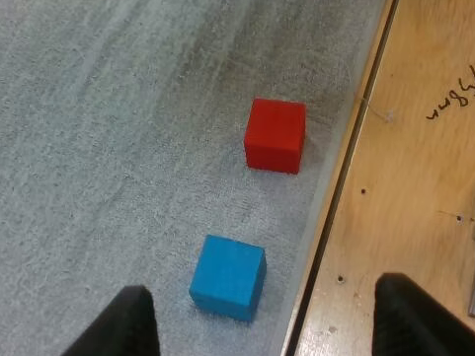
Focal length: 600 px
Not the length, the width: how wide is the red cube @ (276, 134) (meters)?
Approx. 0.04 m.
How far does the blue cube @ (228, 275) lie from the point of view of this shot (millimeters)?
Approx. 381 mm.
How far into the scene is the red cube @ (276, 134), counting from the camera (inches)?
Approx. 17 in.
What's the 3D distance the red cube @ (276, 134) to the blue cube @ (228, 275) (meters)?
Approx. 0.11 m.
